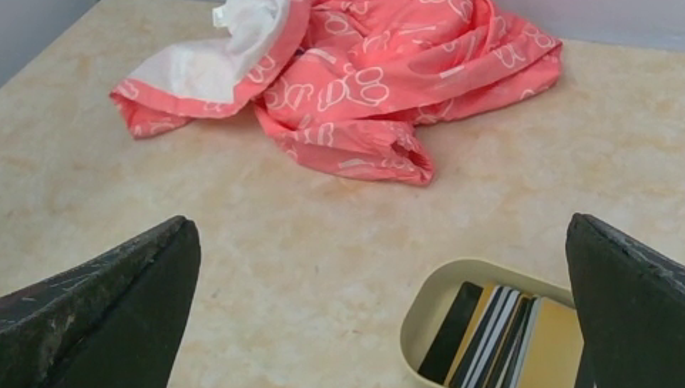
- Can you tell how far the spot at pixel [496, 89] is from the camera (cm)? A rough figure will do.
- That's 58 centimetres.
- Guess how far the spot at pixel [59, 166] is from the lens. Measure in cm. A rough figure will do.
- Close to 73 centimetres.
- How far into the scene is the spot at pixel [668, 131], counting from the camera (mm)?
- Estimated at 531 millimetres.
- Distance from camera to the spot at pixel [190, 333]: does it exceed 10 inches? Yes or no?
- Yes
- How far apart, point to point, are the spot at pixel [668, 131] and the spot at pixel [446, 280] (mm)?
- Best guess: 257 millimetres.
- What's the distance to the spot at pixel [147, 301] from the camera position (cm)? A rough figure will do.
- Somewhere near 12 centimetres.
